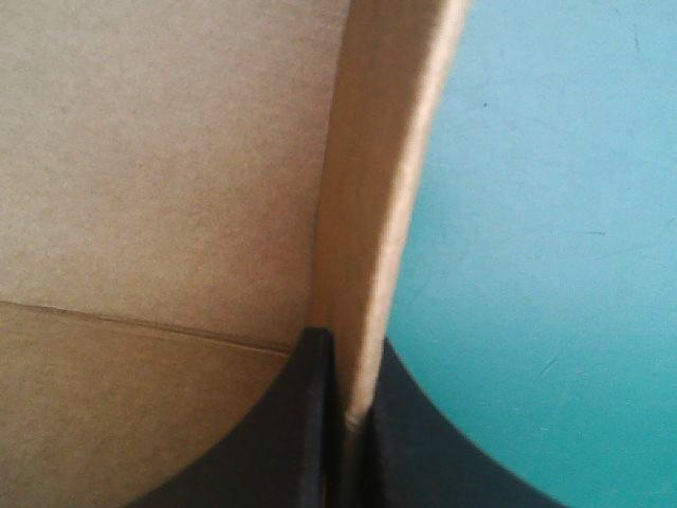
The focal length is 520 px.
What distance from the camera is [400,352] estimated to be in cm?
19.4

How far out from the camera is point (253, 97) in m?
0.171

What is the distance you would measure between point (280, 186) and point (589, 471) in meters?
0.166

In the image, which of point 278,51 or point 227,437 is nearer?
point 227,437

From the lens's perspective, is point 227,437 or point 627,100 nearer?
point 227,437

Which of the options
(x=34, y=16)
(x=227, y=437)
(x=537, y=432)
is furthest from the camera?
(x=537, y=432)

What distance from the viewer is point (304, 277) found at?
0.185 m

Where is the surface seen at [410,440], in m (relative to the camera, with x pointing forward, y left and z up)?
(0.076, -0.011, -0.030)

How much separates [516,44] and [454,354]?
0.109 metres

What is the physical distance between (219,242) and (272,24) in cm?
7.4

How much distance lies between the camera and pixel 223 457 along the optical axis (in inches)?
2.75

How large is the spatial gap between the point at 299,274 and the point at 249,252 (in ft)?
0.064

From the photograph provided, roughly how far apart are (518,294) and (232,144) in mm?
114

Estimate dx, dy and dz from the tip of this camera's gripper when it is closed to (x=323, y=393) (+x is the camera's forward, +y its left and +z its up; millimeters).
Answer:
(-31, 4, 4)

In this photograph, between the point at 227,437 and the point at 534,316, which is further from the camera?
the point at 534,316

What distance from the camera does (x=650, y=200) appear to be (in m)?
0.181

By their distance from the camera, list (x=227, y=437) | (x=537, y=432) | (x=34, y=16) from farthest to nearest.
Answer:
(x=537, y=432), (x=34, y=16), (x=227, y=437)

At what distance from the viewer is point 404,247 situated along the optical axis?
18.3cm

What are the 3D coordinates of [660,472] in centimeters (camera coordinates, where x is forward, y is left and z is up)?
(21.0, -12.9, -9.7)

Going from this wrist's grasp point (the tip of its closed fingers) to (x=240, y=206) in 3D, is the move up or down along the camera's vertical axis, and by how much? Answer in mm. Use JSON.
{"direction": "up", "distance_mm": 40}

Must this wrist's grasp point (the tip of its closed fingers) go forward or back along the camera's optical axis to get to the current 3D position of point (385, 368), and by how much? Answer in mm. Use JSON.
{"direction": "back", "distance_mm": 24}

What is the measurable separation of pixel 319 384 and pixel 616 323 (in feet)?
0.478

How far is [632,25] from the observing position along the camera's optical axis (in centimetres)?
16.5

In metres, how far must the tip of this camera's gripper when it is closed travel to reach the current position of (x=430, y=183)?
0.079

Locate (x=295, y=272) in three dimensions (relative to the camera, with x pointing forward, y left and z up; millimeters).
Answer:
(185, 15, -15)

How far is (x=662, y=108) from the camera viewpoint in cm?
17.2

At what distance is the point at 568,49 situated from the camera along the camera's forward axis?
0.167 meters
